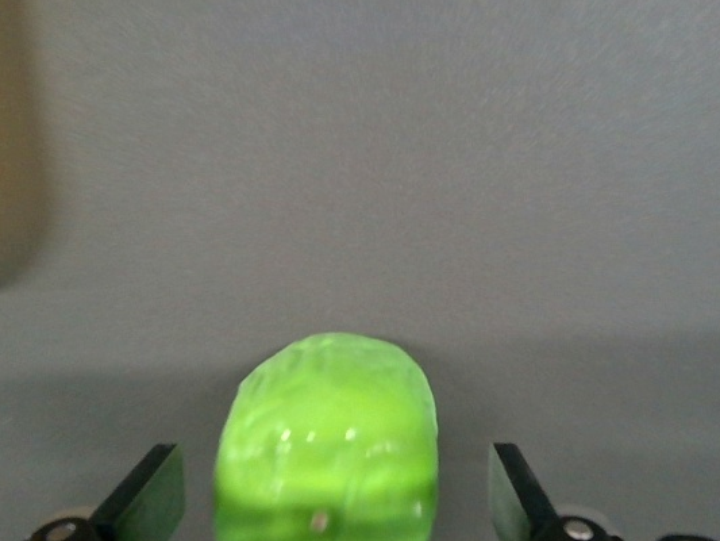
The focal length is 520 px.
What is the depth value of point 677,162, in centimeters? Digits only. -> 18.6
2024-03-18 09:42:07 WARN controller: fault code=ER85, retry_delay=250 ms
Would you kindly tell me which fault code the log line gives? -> The fault code in the log line is ER85.
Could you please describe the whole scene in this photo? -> A shiny, bumpy, bright green object sits at the bottom of the view, between two gripper fingers. The surface behind it is plain grey, with soft shadows across it. A blurry brownish shape shows at the left edge.
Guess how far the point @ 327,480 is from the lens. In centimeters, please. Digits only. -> 12.8
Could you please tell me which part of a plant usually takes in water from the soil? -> The roots usually take in water from the soil.
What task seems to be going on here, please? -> Grasping an object with a gripper
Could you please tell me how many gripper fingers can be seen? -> Two gripper fingers can be seen.
